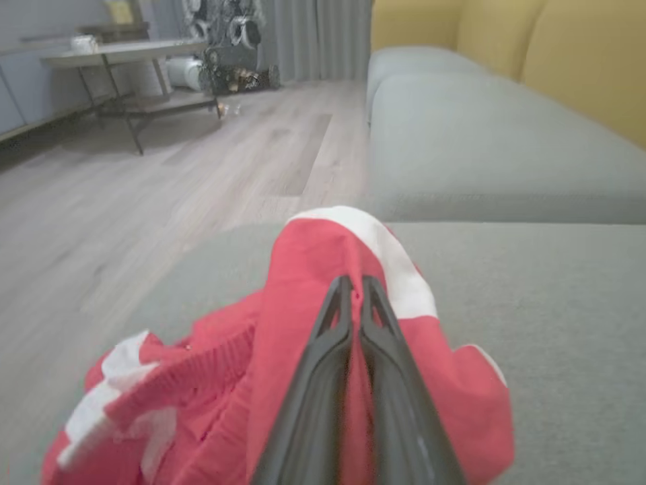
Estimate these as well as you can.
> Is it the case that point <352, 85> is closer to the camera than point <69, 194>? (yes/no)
No
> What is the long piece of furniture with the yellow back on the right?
It is a sofa with grey seat cushions.
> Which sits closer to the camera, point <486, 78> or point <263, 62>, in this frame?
Point <486, 78>
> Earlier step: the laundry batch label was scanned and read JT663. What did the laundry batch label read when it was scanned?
JT663
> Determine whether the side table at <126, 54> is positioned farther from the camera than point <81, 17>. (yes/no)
No
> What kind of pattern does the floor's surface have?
Wood-grain planks
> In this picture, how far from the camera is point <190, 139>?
1.92 m
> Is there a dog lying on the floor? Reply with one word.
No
